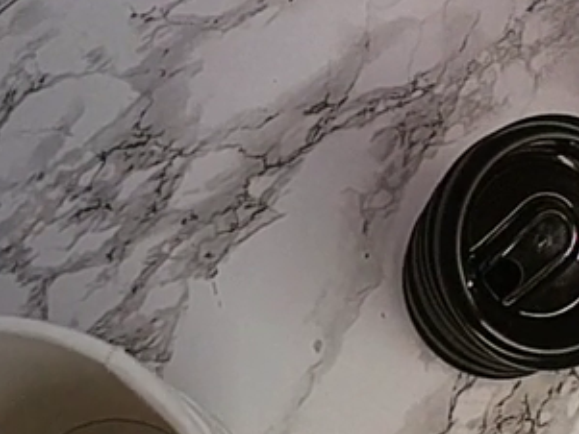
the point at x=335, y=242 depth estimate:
31.3 centimeters
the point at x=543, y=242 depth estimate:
23.2 centimeters
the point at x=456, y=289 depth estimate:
21.9 centimeters
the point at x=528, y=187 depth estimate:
23.1 centimeters
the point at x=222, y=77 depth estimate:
34.5 centimeters
